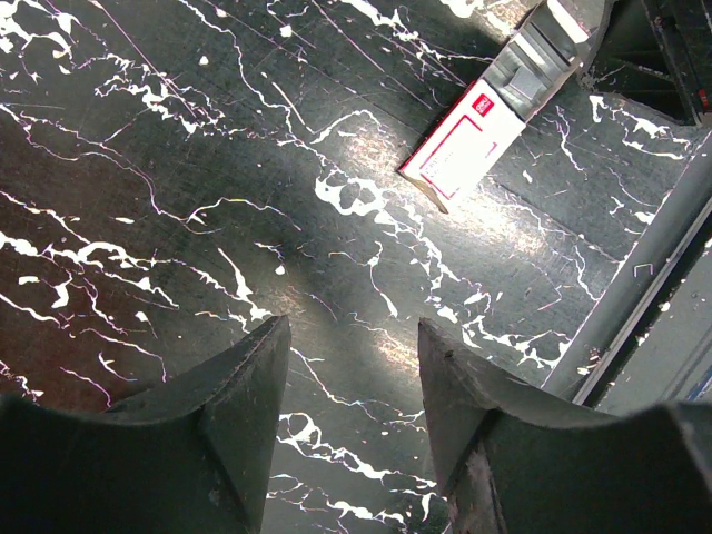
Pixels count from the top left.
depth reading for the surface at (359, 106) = 0.252 meters
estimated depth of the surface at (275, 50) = 0.243 meters
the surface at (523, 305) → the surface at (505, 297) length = 0.014 meters
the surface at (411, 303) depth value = 0.280 meters
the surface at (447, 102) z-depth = 0.256 meters
